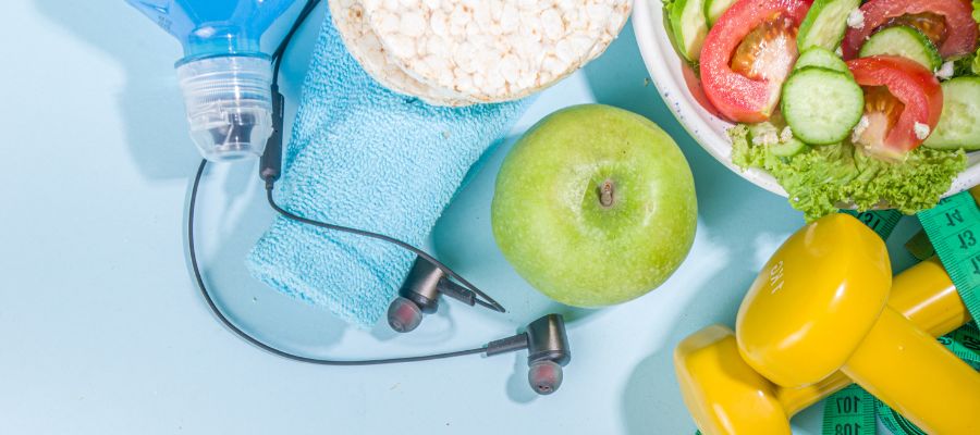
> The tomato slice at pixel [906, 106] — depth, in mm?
about 418 millimetres
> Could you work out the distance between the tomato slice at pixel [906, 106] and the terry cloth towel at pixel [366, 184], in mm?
about 194 millimetres
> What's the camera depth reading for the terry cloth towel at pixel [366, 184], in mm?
about 451 millimetres
